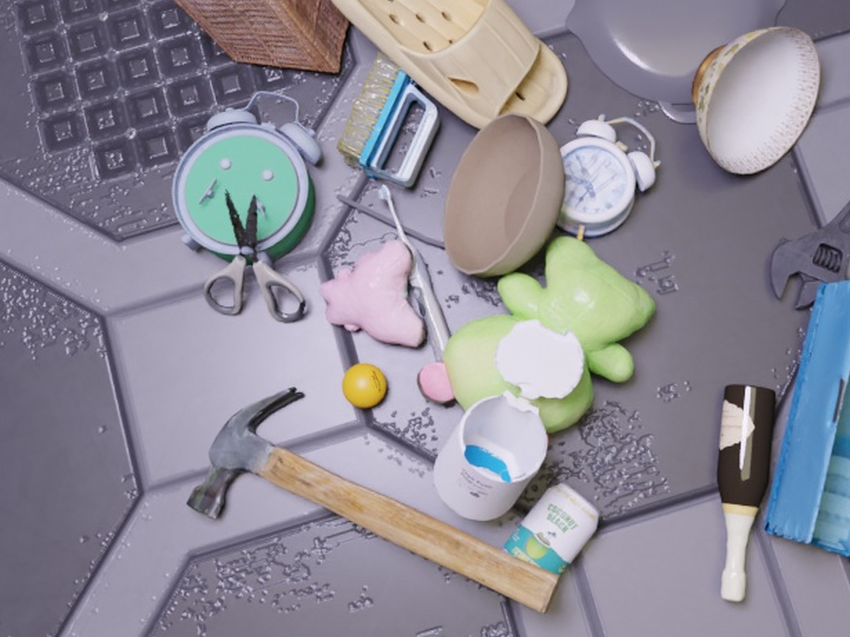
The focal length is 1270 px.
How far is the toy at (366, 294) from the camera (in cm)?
115.4
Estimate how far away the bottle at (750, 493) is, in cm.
111.6
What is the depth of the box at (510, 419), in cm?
104.5
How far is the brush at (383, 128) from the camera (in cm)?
119.3
